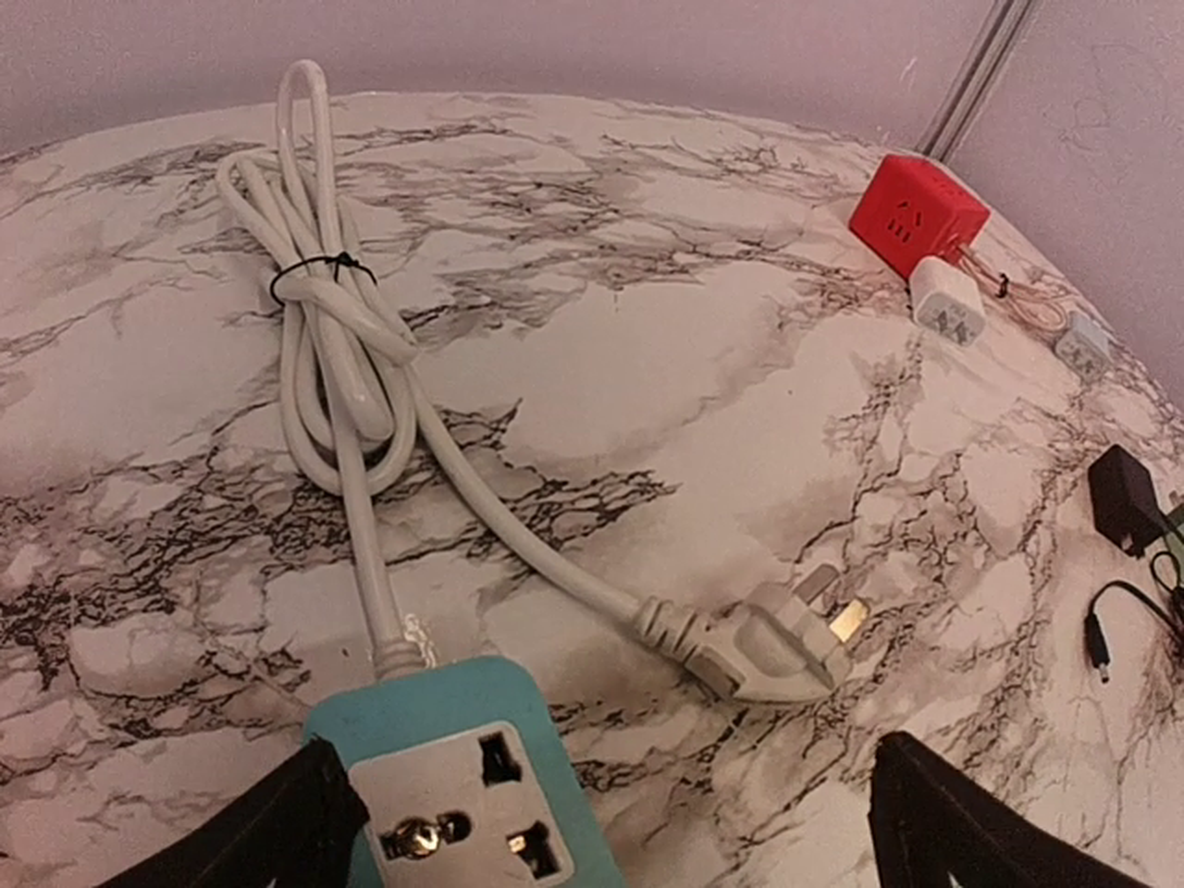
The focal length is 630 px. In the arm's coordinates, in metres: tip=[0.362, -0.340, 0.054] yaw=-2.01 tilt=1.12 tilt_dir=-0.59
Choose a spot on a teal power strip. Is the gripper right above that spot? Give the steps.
Teal power strip: at (404, 713)
Where the gripper would land: (582, 796)
Gap right in the picture ≈ -0.035 m
Gap up in the picture ≈ 0.014 m
Picture right, in the arm's axes = (cos(yaw), sin(yaw)) = (cos(-2.01), sin(-2.01)) = (-0.425, -0.905)
Picture up, in the arm's axes = (-sin(yaw), cos(yaw)) = (0.905, -0.425)
Move = gap right * picture right + gap up * picture up = -0.035 * (-0.425, -0.905) + 0.014 * (0.905, -0.425) = (0.028, 0.026) m
Goal = tip + move = (0.362, -0.340) + (0.028, 0.026) = (0.390, -0.314) m
Length of the move = sqrt(0.028^2 + 0.026^2) = 0.038 m
Lined up (within 0.02 m)? 0.038 >= 0.02, so no
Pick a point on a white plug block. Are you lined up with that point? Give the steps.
White plug block: at (948, 304)
Where the gripper would land: (582, 796)
Gap right in the picture ≈ 0.203 m
Gap up in the picture ≈ 0.232 m
Picture right, in the arm's axes = (cos(yaw), sin(yaw)) = (cos(-2.01), sin(-2.01)) = (-0.425, -0.905)
Picture up, in the arm's axes = (-sin(yaw), cos(yaw)) = (0.905, -0.425)
Move = gap right * picture right + gap up * picture up = 0.203 * (-0.425, -0.905) + 0.232 * (0.905, -0.425) = (0.124, -0.282) m
Goal = tip + move = (0.362, -0.340) + (0.124, -0.282) = (0.486, -0.622) m
Length of the move = sqrt(0.124^2 + (-0.282)^2) = 0.308 m
Lined up (within 0.02 m)? 0.308 >= 0.02, so no
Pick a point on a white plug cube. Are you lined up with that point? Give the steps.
White plug cube: at (1083, 346)
Where the gripper would land: (582, 796)
Gap right in the picture ≈ 0.355 m
Gap up in the picture ≈ 0.254 m
Picture right, in the arm's axes = (cos(yaw), sin(yaw)) = (cos(-2.01), sin(-2.01)) = (-0.425, -0.905)
Picture up, in the arm's axes = (-sin(yaw), cos(yaw)) = (0.905, -0.425)
Move = gap right * picture right + gap up * picture up = 0.355 * (-0.425, -0.905) + 0.254 * (0.905, -0.425) = (0.079, -0.429) m
Goal = tip + move = (0.362, -0.340) + (0.079, -0.429) = (0.441, -0.769) m
Length of the move = sqrt(0.079^2 + (-0.429)^2) = 0.436 m
Lined up (within 0.02 m)? 0.436 >= 0.02, so no
